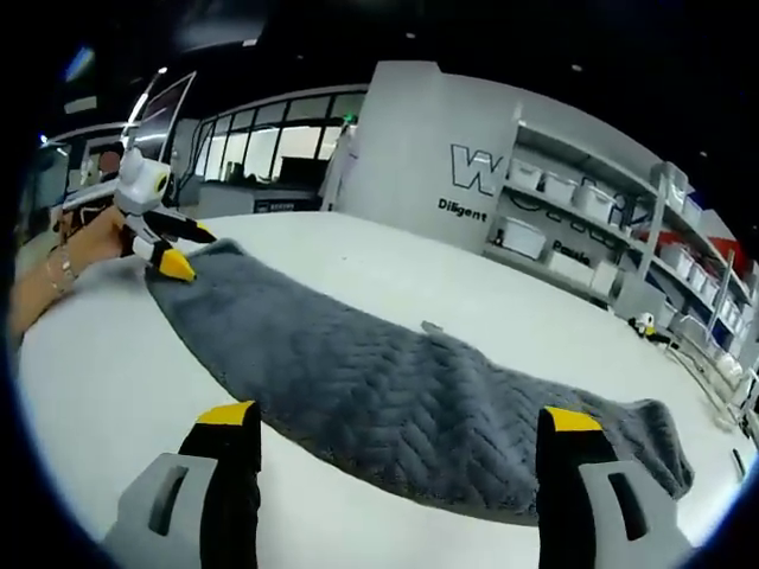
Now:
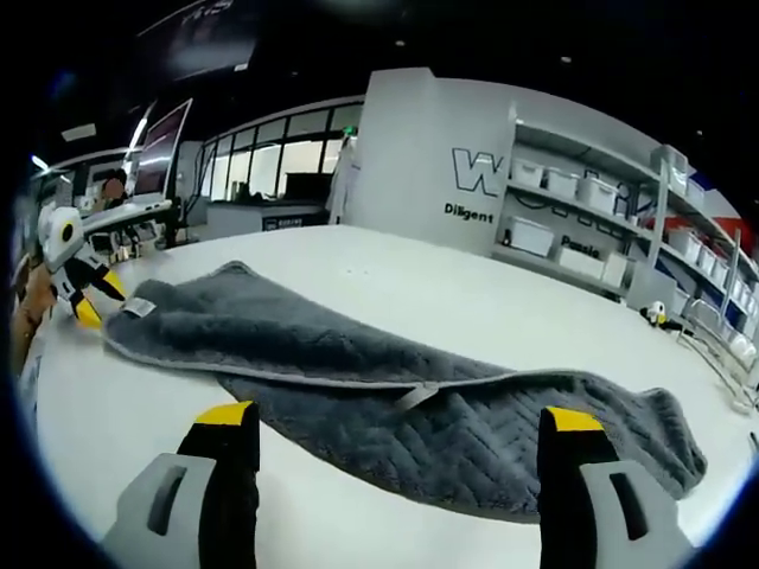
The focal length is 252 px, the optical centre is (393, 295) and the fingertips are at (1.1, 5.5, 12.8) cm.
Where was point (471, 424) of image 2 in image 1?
[478, 424]
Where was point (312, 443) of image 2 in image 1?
[315, 445]
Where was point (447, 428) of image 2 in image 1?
[454, 428]
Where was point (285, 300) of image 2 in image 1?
[280, 284]
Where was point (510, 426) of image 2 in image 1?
[514, 428]
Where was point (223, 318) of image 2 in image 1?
[215, 299]
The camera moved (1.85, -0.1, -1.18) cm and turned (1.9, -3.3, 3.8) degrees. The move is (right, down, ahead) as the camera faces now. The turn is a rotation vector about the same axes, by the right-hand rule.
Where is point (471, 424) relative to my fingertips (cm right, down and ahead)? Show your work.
Match in image 1: (478, 424)
Lens distortion: too large to triangulate
Depth ≈ 16.0 cm
Right of the camera ≈ 5.6 cm
Down from the camera ≈ 9.4 cm
Offset = (right, down, depth) - fingertips = (5.6, 9.4, 16.0) - (1.1, 5.5, 12.8) = (4.5, 3.9, 3.2) cm
Between the fingers? no
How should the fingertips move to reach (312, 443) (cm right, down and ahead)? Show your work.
Match in image 1: (315, 445)
Lens distortion: too large to triangulate
Depth ≈ 13.5 cm
Right of the camera ≈ -5.2 cm
Down from the camera ≈ 9.5 cm
Offset = (right, down, depth) - fingertips = (-5.2, 9.5, 13.5) - (1.1, 5.5, 12.8) = (-6.3, 4.0, 0.7) cm
Between the fingers? no
